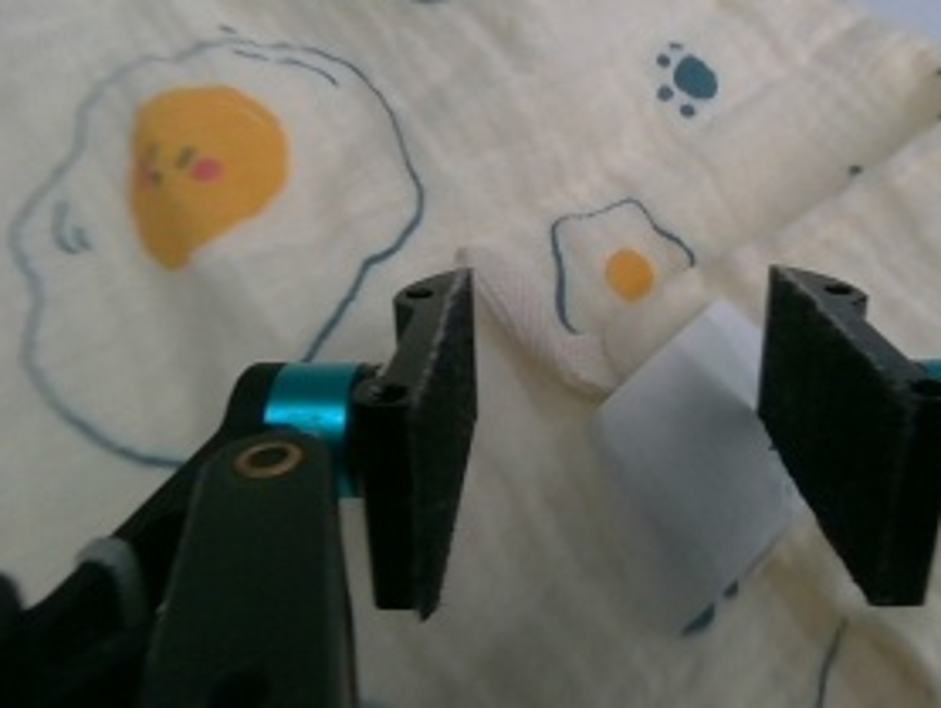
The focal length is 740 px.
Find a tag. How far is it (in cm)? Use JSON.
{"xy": [702, 486], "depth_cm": 9.8}
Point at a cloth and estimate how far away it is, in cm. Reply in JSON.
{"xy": [204, 110], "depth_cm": 14.3}
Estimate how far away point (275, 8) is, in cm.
15.7
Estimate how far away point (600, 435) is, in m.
0.112
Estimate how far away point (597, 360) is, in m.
0.122
